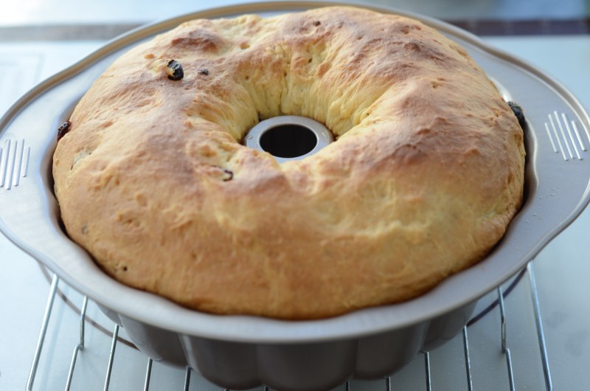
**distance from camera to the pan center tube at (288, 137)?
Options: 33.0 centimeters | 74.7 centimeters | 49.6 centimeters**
49.6 centimeters

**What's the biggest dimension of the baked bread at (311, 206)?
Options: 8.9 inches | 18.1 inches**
8.9 inches

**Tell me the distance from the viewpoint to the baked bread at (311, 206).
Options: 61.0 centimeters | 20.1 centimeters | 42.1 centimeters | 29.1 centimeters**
42.1 centimeters

